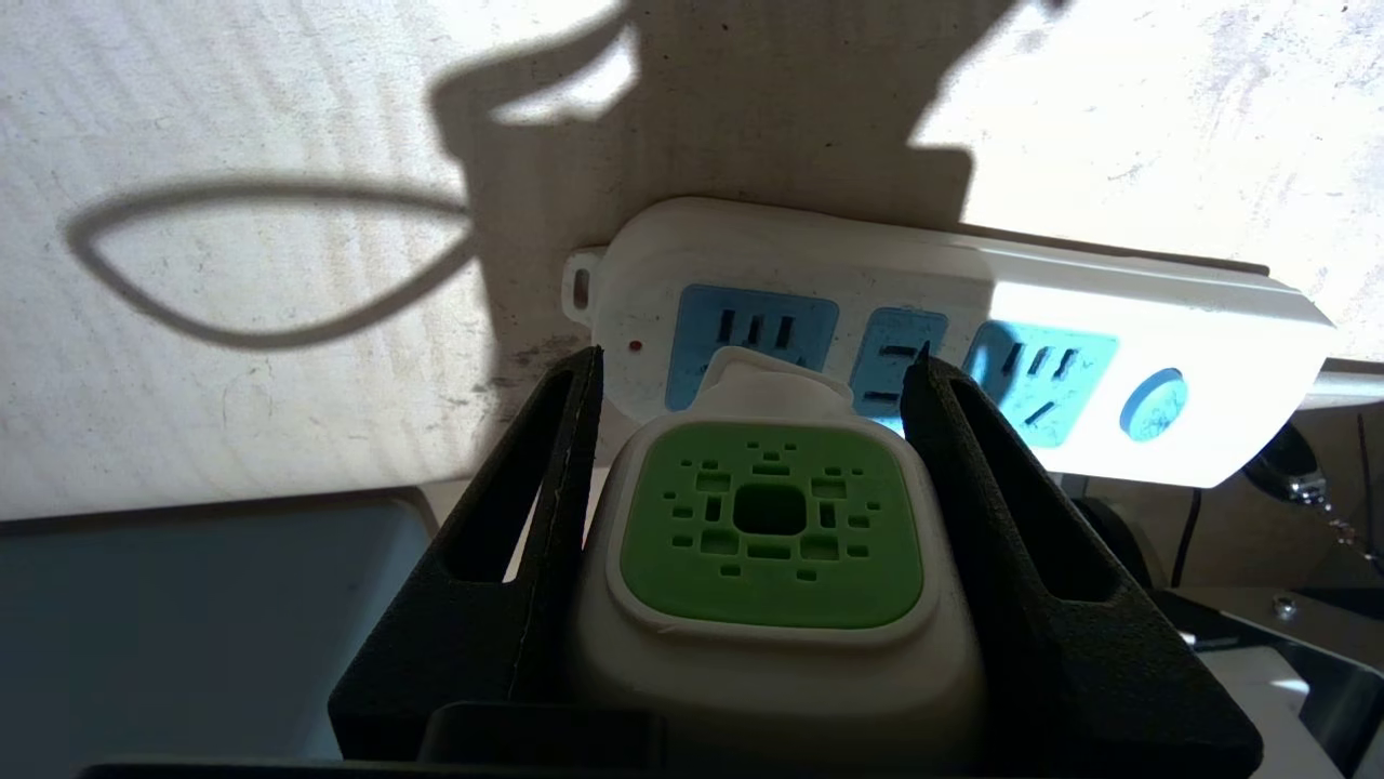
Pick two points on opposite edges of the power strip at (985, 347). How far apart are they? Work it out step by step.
Physical span ≈ 17.9 cm
Edge pixels: (563, 297), (1310, 387)
Span in pixels = sqrt((1310 - 563)^2 + (387 - 297)^2) = 752 px
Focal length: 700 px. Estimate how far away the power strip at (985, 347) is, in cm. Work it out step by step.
Distance from the camera = focal length * physical span / span in pixels = 700 * 17.9 / 752 = 16.7 cm
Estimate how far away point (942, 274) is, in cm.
14.8
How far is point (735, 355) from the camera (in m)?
0.13
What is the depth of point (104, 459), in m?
0.21
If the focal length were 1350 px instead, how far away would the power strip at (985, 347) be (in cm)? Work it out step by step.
Distance from the camera = focal length * physical span / span in pixels = 1350 * 17.9 / 752 = 32.1 cm
